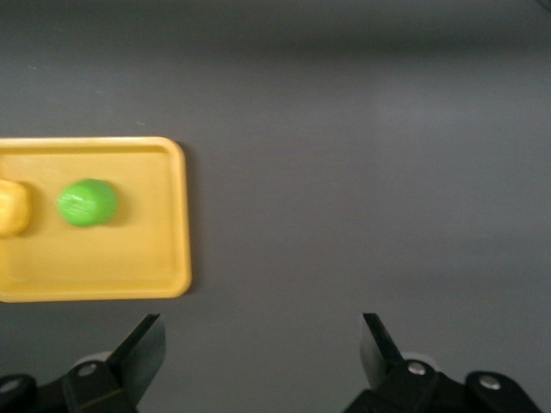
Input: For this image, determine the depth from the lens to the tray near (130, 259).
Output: 571 mm
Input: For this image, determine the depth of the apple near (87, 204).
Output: 507 mm
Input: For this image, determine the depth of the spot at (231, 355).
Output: 608 mm
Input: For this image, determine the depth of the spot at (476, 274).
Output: 610 mm
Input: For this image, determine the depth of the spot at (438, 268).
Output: 605 mm
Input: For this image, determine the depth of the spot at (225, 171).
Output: 560 mm
